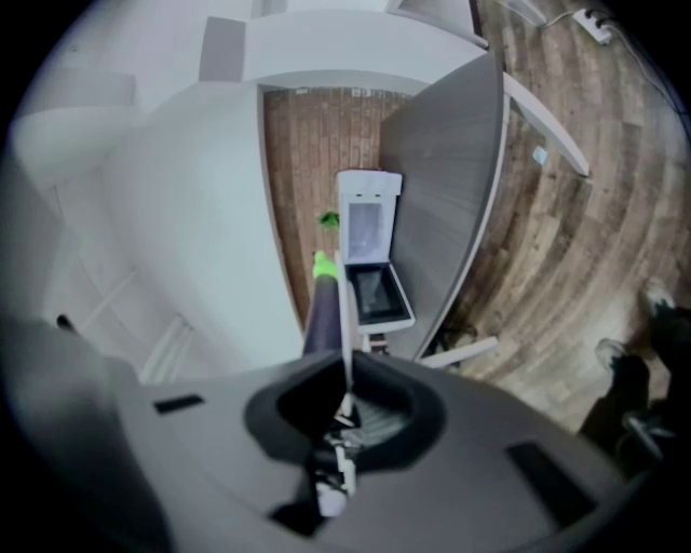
- What's the range from the camera to the surface at (231, 280)? Give it in mm.
- 1060 mm
- So how far away from us is the surface at (300, 179) in this picture? Give it in mm.
- 854 mm
- Order the surface at (464, 201) and the surface at (265, 232) by distance to the camera: which is closest?
- the surface at (464, 201)
- Distance of the surface at (228, 361) from the lens? Give it in mm.
- 1819 mm
